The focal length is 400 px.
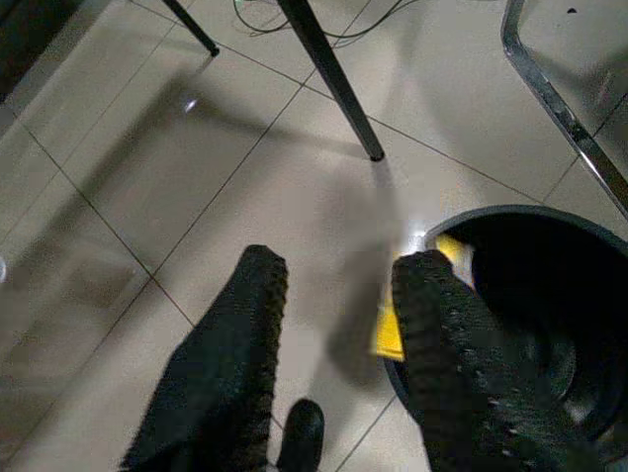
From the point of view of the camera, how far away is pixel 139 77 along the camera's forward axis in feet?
3.68

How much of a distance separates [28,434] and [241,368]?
1151mm

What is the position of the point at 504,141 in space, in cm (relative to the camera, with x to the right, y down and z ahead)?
(31.8, -15.7, 66.2)

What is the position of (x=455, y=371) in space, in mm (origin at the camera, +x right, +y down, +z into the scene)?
(22, 21, 62)

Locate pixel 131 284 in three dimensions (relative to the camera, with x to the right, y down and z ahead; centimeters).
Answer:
(-41.5, 10.9, 90.9)

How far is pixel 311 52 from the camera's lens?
48.4 cm

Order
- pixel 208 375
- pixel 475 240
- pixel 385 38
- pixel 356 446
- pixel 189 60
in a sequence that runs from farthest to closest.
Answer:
pixel 189 60 > pixel 385 38 > pixel 356 446 > pixel 475 240 > pixel 208 375

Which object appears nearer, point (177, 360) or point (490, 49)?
point (177, 360)

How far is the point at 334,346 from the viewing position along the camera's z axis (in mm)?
673

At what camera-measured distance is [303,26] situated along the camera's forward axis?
0.45m

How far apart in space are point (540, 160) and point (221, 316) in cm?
69.0

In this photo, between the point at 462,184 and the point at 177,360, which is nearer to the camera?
the point at 177,360

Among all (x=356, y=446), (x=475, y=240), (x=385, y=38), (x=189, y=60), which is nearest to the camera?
(x=475, y=240)

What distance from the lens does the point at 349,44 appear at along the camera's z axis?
846mm

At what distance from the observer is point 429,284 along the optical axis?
0.08 meters

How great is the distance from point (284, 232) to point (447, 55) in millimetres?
455

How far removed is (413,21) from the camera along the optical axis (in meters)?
0.80

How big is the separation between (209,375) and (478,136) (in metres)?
0.72

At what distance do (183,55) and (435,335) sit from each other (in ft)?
3.84

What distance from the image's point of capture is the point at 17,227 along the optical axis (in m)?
1.17

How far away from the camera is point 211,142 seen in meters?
0.93

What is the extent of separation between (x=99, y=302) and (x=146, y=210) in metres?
0.24

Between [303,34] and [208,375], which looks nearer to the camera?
[208,375]
